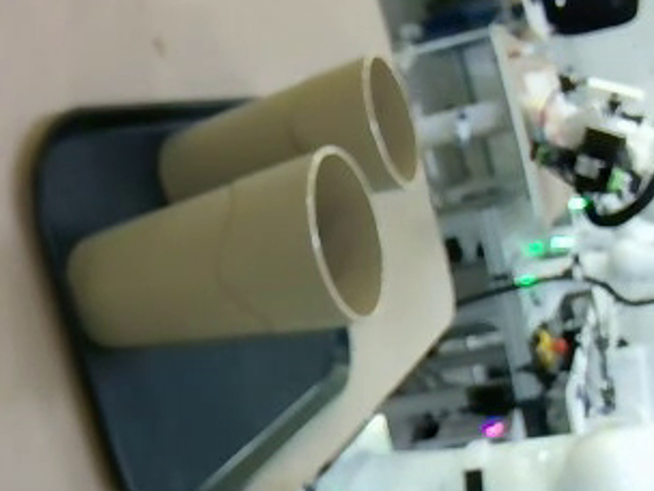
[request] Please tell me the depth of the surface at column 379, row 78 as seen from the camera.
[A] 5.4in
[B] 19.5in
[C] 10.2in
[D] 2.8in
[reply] [B] 19.5in
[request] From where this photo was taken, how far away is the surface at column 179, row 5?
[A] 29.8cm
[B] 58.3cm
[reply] [B] 58.3cm
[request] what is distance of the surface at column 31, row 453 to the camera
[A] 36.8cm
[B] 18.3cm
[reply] [A] 36.8cm
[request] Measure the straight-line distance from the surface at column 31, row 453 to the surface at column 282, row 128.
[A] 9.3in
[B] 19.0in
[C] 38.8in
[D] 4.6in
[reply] [A] 9.3in
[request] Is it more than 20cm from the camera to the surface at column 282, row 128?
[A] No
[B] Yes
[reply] [B] Yes
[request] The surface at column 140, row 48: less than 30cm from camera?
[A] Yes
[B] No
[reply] [B] No
